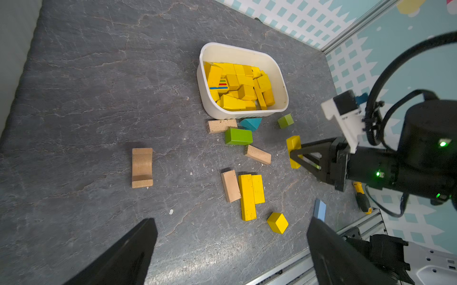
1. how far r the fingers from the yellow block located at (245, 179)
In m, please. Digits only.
0.270
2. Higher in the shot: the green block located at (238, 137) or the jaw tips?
the green block located at (238, 137)
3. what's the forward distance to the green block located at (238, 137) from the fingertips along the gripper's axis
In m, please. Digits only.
0.265
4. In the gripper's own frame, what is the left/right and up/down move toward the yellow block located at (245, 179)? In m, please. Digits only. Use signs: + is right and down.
0.034, 0.153
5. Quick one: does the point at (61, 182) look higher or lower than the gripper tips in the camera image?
higher
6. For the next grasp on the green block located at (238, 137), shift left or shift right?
right
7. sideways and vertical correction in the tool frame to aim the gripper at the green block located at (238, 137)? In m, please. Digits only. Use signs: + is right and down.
0.019, 0.074
